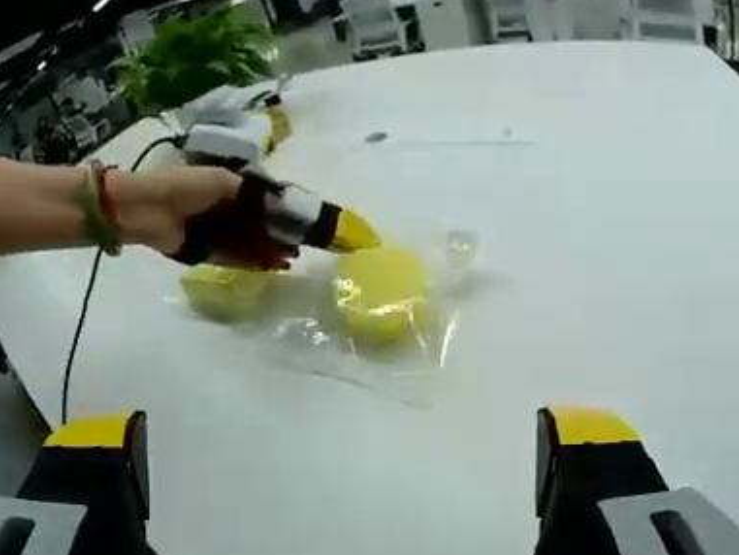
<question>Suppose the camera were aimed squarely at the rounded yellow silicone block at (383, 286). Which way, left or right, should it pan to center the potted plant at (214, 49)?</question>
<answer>left</answer>
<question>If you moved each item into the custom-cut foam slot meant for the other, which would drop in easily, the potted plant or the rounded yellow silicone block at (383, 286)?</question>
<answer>the rounded yellow silicone block</answer>
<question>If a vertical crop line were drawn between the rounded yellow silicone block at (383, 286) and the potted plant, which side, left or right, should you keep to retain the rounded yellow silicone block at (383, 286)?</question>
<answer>right</answer>
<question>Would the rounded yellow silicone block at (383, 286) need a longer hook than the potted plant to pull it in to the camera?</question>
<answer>no</answer>
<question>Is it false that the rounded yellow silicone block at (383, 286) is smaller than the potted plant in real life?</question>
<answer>no</answer>
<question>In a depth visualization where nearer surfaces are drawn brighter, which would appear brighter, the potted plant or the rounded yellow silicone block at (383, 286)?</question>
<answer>the rounded yellow silicone block</answer>
